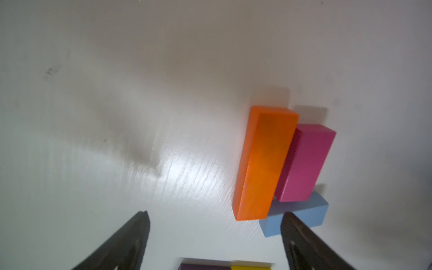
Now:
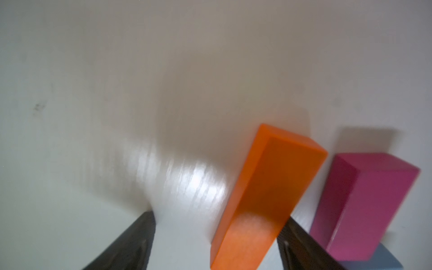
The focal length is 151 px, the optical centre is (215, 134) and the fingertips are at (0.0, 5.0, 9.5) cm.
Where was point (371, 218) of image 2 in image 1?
[309, 167]
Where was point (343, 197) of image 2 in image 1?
[293, 152]
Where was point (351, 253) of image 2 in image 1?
[297, 195]
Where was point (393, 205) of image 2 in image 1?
[321, 157]
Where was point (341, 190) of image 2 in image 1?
[292, 148]
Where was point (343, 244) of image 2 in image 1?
[292, 188]
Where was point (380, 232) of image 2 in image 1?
[315, 178]
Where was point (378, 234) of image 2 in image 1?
[313, 179]
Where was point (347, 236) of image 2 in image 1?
[295, 181]
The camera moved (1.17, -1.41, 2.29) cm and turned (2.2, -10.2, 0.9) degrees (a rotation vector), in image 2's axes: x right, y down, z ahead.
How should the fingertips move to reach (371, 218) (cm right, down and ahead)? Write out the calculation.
Same point in image 1: (309, 167)
Lens distortion: small
Without the rotation = (309, 167) rotated by (-2.2, 10.2, -0.9) degrees = (353, 176)
Disparity in y = 176 - 218 = -42 px
Pixels from centre = 176 - 134 = 42 px
Depth = (focal length × move down - pixels from centre × move ahead) / disparity = (151 × (-1.41) - 42 × 2.29) / (-42) = (-212.91 - 96.18) / (-42) = -309.09 / (-42) = 7.4 cm
Right of the camera ≈ 7.6 cm
Down from the camera ≈ 3.8 cm
Offset = (right, down, depth) - fingertips = (7.6, 3.8, 7.4) - (0.0, 5.0, 9.5) = (7.6, -1.2, -2.1) cm
Between the fingers? no
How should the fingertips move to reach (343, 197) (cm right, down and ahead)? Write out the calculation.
Same point in image 1: (293, 152)
Lens distortion: small
Without the rotation = (293, 152) rotated by (-2.2, 10.2, -0.9) degrees = (332, 159)
Disparity in y = 159 - 197 = -38 px
Pixels from centre = 159 - 134 = 25 px
Depth = (focal length × move down - pixels from centre × move ahead) / disparity = (151 × (-1.41) - 25 × 2.29) / (-38) = (-212.91 - 57.25) / (-38) = -270.16 / (-38) = 7.1 cm
Right of the camera ≈ 6.1 cm
Down from the camera ≈ 2.8 cm
Offset = (right, down, depth) - fingertips = (6.1, 2.8, 7.1) - (0.0, 5.0, 9.5) = (6.1, -2.2, -2.4) cm
Between the fingers? no
